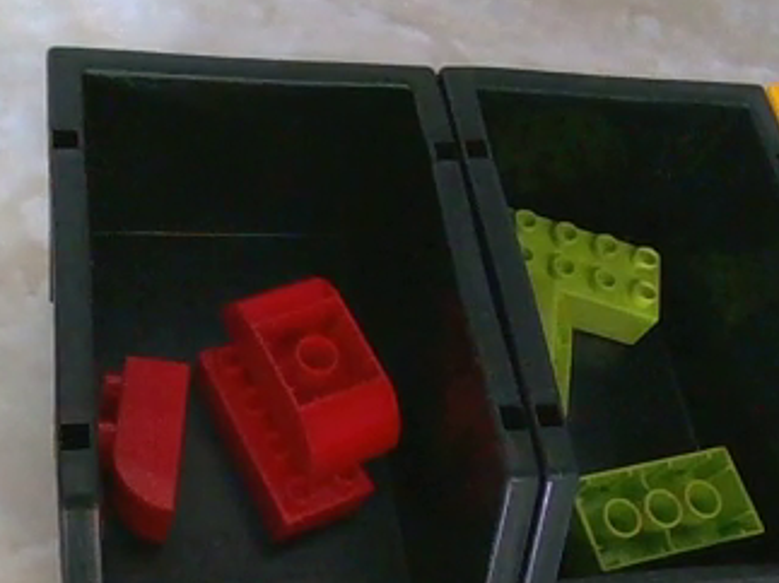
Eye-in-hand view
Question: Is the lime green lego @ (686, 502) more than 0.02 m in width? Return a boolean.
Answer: True

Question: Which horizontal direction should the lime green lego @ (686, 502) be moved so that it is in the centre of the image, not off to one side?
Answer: left

